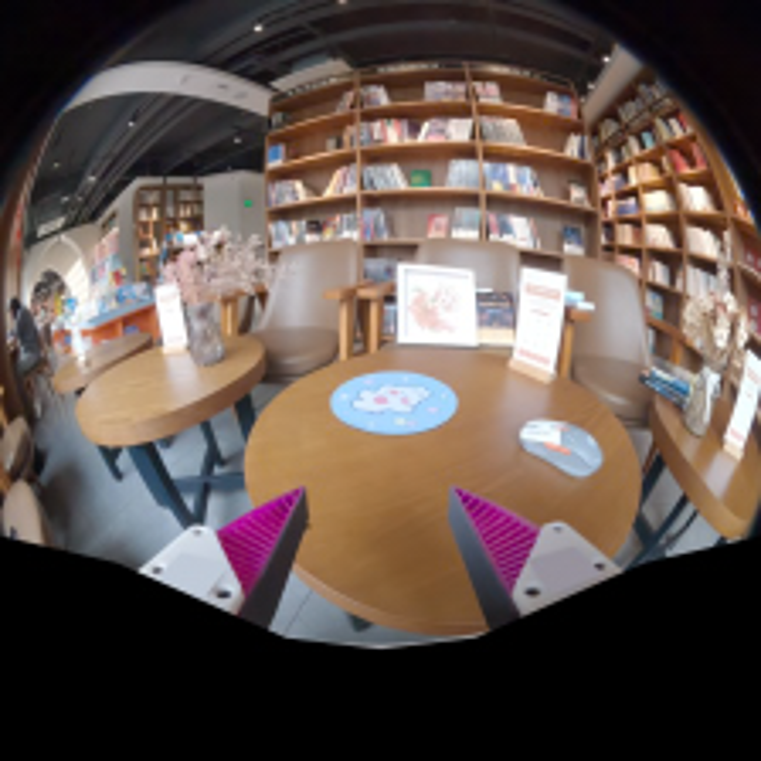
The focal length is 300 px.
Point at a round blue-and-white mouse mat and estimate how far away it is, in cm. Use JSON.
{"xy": [395, 402], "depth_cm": 47.4}
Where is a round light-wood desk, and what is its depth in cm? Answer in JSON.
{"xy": [382, 487], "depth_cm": 30.8}
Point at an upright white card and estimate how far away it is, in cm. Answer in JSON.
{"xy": [171, 317], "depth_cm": 71.9}
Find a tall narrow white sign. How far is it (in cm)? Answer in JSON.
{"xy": [538, 321], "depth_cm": 53.1}
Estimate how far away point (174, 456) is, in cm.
111.4
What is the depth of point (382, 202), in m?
2.068
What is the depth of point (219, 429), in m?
1.297
